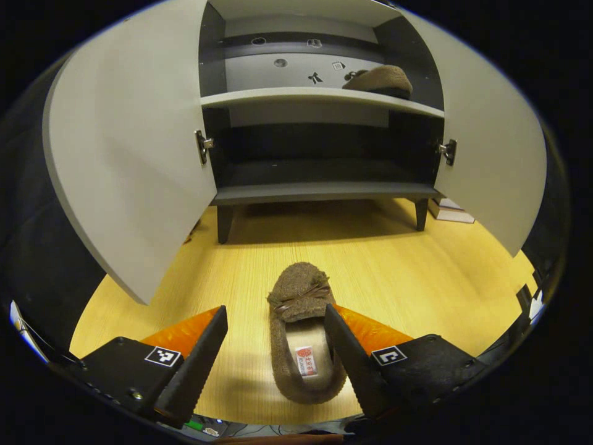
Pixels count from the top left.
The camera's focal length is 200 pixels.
* **the spot at pixel (x=138, y=183) distance to camera:** 12.7 centimeters.
* **true distance the wooden floor at (x=412, y=279) to the spot at pixel (x=138, y=233):** 41.3 centimeters.
* **the spot at pixel (x=393, y=301) z-depth:** 27.5 centimeters.
* **farther-by the spot at pixel (x=288, y=146) vs the spot at pixel (x=328, y=238):** 10.5 centimeters.
* **the wooden floor at (x=412, y=279) distance from viewpoint:** 31.1 centimeters.
* **line length the spot at pixel (x=393, y=301) to the spot at pixel (x=328, y=238):** 20.5 centimeters.
* **farther object (the spot at pixel (x=138, y=233) | the spot at pixel (x=362, y=93)):** The spot at pixel (x=362, y=93).
